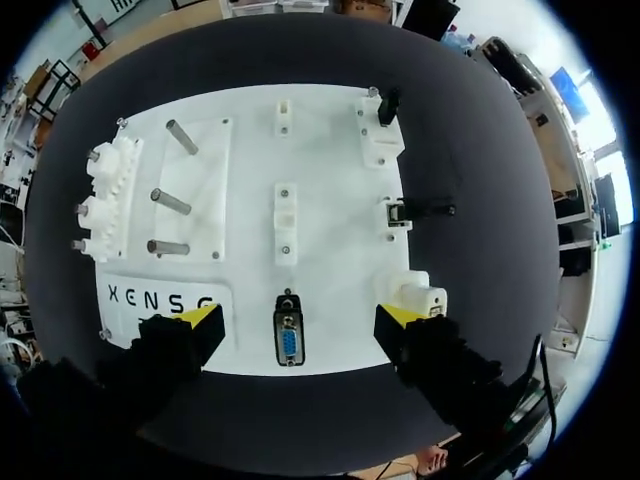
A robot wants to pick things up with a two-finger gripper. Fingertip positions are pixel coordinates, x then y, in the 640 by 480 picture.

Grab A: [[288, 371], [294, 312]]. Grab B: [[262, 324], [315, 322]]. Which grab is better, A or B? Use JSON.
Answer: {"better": "B", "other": "finger_hits_object"}

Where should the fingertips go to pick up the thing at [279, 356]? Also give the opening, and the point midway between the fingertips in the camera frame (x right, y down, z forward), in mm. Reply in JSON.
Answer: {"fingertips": [[259, 326], [318, 324]], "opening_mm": 38, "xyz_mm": [-12, 59, 127]}

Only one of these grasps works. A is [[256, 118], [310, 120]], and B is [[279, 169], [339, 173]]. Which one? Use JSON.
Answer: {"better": "A", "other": "misses"}

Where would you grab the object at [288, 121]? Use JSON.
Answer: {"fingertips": [[263, 115], [304, 119]]}

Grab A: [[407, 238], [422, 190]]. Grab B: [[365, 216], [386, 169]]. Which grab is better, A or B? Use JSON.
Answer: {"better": "A", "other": "misses"}

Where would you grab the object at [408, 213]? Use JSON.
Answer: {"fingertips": [[378, 219], [444, 199]]}

